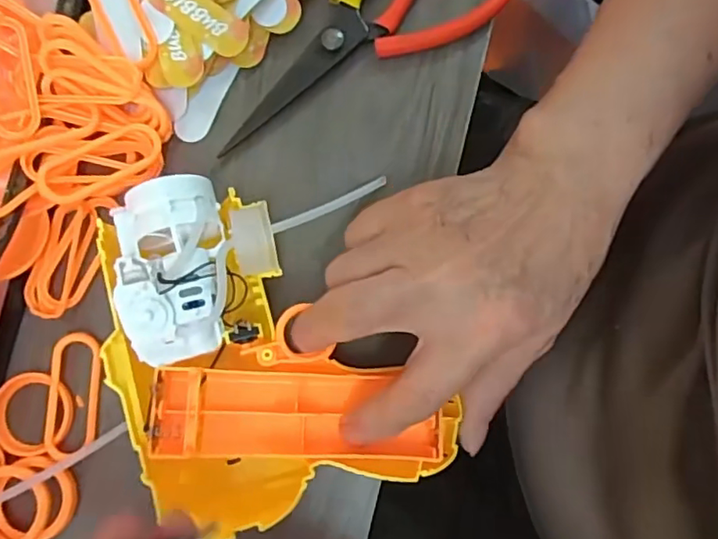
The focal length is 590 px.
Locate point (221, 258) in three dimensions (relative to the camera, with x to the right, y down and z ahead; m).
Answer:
(-0.055, -0.004, 0.231)

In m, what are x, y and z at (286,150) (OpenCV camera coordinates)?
(-0.033, -0.055, 0.268)

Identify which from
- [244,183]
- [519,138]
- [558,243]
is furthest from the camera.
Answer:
[244,183]

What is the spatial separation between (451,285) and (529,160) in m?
0.064

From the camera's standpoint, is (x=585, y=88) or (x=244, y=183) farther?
(x=244, y=183)

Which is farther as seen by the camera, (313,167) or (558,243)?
(313,167)

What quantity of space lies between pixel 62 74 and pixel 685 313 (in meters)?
0.281

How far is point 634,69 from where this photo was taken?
9.15 inches

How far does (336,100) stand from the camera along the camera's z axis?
27.0 centimetres

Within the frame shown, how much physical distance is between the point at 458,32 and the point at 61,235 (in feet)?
0.665

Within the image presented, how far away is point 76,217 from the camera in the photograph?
26.0cm

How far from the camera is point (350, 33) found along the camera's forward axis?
10.70 inches

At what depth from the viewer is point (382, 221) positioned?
9.16 inches

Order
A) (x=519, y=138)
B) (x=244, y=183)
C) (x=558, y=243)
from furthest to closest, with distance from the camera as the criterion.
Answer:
(x=244, y=183)
(x=519, y=138)
(x=558, y=243)

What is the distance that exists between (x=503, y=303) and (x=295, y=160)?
4.67 inches

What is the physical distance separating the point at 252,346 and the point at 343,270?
0.155ft

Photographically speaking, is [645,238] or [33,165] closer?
[33,165]

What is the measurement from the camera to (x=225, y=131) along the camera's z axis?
0.900ft

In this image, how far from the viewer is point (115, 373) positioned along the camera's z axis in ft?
0.728

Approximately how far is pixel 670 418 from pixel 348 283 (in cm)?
14.1

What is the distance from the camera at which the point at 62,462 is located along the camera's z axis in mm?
242

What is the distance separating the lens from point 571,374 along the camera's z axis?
0.962ft

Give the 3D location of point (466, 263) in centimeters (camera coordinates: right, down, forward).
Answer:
(3.7, -0.2, 20.7)
